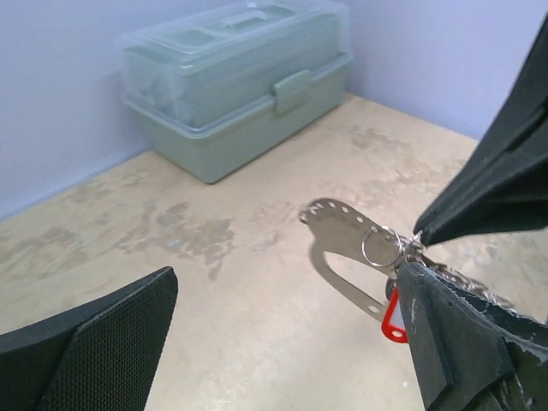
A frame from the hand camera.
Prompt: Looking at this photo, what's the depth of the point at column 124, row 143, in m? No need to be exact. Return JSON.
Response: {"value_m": 0.73}

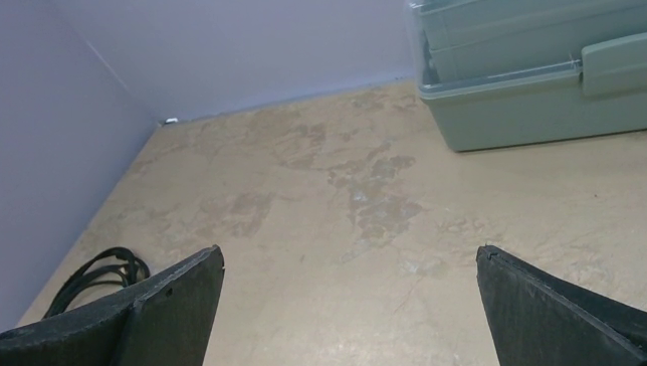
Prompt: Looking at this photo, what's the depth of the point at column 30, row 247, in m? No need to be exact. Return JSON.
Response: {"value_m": 0.76}

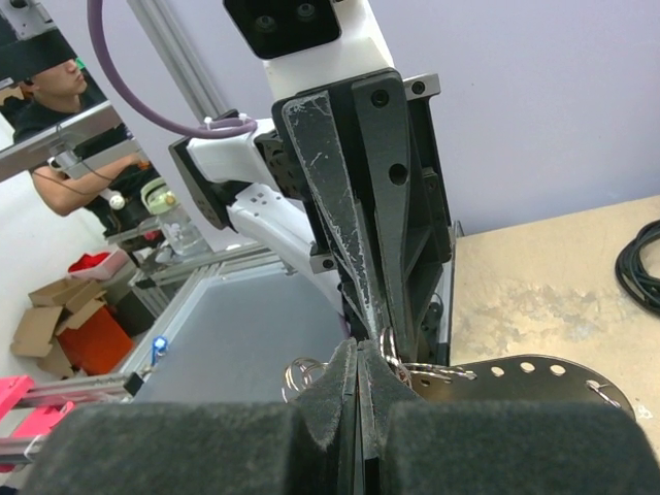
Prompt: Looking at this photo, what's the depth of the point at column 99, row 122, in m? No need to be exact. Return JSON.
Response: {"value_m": 1.11}

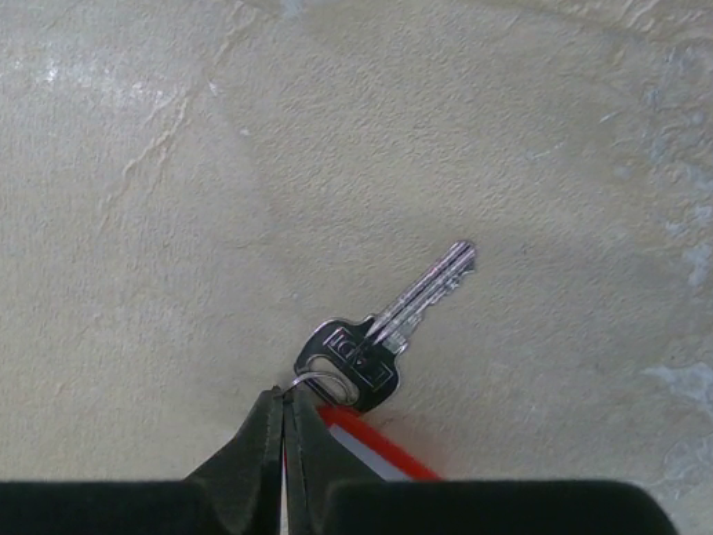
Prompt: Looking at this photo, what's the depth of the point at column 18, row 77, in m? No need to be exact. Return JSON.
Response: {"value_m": 0.13}

